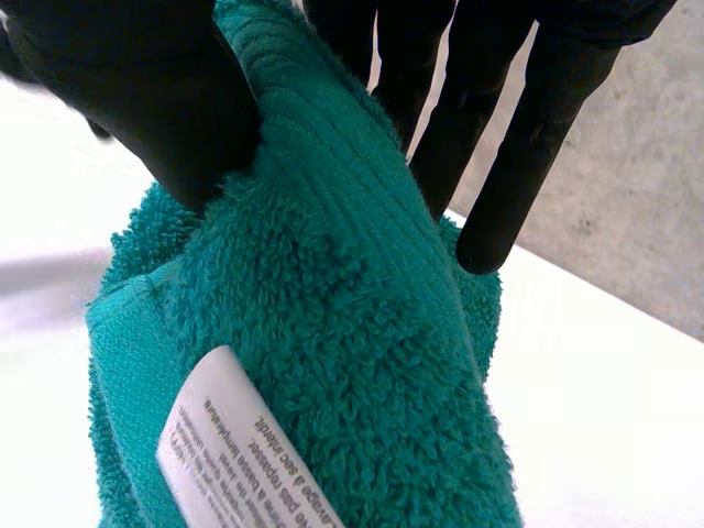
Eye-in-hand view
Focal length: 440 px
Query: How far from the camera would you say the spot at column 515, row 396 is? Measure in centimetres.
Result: 39.3 cm
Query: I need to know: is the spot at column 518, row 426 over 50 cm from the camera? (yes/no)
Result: No
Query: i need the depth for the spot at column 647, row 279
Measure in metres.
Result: 0.591 m
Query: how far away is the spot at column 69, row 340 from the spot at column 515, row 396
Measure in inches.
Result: 16.2 in
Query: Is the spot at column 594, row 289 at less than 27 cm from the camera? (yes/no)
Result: No
